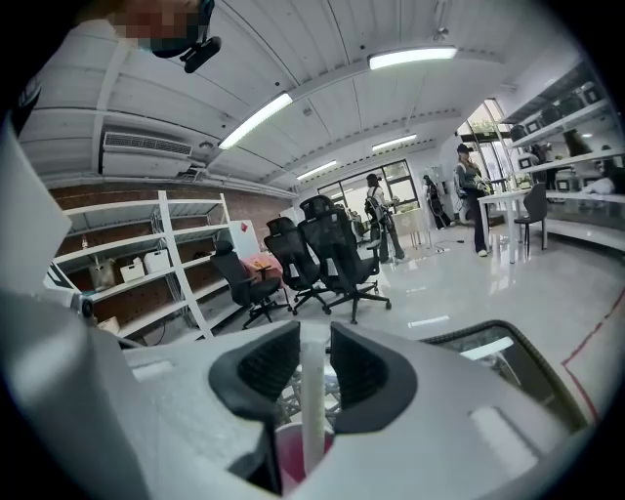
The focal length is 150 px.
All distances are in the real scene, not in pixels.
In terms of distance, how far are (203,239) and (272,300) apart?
65.59 inches

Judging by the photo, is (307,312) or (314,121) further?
(314,121)

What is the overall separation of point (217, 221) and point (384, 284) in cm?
314.8

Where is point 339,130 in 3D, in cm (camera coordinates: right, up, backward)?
(56.7, 259.7, -267.1)

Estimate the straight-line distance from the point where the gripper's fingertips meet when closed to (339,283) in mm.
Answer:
1176

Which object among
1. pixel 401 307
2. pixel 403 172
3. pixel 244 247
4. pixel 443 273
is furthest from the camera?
pixel 403 172

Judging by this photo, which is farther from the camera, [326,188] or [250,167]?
[326,188]

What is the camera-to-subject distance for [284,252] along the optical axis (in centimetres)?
160.2

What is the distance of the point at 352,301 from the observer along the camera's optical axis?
1.64m

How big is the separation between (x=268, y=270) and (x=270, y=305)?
50.3 cm

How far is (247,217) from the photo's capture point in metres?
3.49

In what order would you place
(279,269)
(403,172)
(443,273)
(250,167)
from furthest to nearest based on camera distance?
(403,172)
(250,167)
(279,269)
(443,273)

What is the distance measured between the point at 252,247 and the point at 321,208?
198.3 cm

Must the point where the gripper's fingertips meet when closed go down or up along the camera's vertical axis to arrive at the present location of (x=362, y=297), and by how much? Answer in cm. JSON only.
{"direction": "down", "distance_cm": 43.0}

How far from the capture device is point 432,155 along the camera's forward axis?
3351 mm

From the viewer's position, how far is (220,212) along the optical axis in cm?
272.9

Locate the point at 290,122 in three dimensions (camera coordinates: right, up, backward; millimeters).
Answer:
(-403, 2254, -2122)

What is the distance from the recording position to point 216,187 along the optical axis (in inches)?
108.57

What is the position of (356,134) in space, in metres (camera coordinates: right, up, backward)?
(1.037, 2.742, -2.903)

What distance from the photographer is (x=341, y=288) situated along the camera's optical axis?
1.26 metres

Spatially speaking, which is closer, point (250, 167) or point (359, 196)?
point (250, 167)

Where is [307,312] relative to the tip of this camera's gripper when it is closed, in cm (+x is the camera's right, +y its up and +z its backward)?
(-6.7, -70.0, -158.5)

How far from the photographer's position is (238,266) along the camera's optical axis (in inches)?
74.31

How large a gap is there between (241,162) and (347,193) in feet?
10.49

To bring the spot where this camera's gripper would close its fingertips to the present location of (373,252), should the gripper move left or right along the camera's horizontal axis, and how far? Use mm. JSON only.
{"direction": "right", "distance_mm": 540}

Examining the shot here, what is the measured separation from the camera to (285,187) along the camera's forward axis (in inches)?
190.05

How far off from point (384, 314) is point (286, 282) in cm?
109.7
